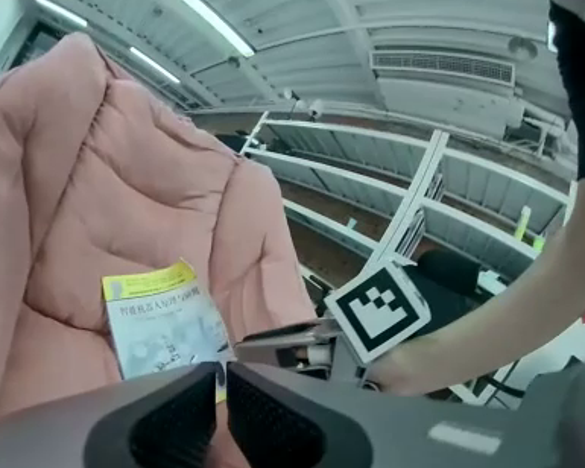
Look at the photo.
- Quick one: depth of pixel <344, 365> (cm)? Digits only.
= 19.0
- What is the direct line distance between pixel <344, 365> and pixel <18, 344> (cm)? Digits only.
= 34.5
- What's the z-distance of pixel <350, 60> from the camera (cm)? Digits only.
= 248.8
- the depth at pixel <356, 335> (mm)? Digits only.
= 186
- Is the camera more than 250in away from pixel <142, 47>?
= no
